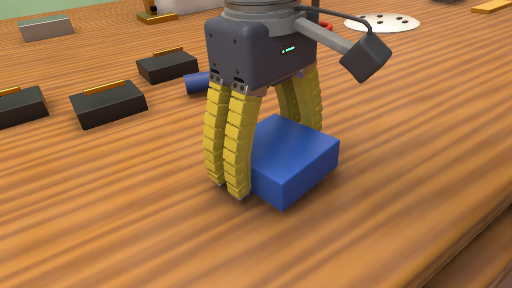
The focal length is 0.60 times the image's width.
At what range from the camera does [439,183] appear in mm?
309

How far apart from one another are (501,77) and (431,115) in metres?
0.186

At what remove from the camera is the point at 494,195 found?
0.960 ft

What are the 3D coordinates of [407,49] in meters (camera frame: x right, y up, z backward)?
(0.303, 0.189, -0.628)

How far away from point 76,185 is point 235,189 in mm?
188

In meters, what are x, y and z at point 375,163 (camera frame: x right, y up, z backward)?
(0.130, -0.021, -0.341)

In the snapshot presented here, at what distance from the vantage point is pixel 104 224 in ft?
0.967

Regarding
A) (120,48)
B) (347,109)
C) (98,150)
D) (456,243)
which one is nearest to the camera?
(456,243)

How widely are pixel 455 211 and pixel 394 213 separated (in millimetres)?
53

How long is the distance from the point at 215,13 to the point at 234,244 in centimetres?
93.6

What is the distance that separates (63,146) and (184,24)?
0.638 meters

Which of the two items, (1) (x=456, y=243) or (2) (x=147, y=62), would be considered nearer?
(1) (x=456, y=243)

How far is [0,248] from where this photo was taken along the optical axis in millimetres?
280

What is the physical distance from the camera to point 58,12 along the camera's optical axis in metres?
1.262

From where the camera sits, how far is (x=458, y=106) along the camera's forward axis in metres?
0.429

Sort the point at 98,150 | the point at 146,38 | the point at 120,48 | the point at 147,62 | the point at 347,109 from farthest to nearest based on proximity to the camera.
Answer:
the point at 146,38, the point at 120,48, the point at 147,62, the point at 347,109, the point at 98,150

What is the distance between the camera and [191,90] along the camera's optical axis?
503 mm

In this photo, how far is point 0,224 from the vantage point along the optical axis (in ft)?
0.998

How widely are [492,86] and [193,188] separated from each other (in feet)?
1.520

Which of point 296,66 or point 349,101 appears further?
point 349,101

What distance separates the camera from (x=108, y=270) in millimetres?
253

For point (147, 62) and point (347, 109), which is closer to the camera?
point (347, 109)

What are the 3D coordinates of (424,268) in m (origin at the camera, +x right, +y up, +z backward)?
(0.131, -0.097, -0.244)
